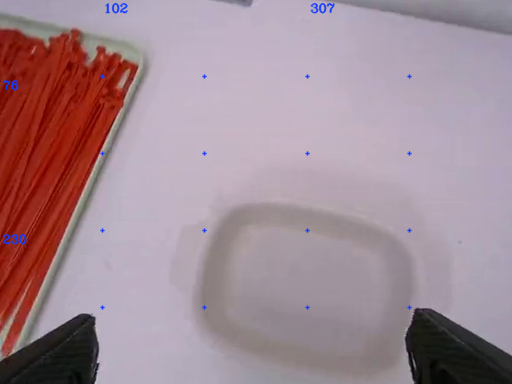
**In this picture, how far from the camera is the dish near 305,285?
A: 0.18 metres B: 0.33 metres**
B: 0.33 metres

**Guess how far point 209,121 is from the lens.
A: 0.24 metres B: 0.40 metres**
B: 0.40 metres

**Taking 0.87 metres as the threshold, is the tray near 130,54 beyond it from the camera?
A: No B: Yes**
A: No

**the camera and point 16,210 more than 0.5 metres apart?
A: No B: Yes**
A: No

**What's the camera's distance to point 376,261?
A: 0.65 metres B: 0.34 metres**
B: 0.34 metres

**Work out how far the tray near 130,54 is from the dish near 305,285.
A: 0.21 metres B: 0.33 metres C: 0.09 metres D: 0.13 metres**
B: 0.33 metres

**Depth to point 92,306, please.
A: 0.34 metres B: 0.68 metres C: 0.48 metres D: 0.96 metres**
A: 0.34 metres

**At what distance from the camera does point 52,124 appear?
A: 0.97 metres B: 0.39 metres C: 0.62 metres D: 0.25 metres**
B: 0.39 metres

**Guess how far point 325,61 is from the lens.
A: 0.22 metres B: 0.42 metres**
B: 0.42 metres

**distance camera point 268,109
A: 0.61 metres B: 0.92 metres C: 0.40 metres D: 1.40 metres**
C: 0.40 metres

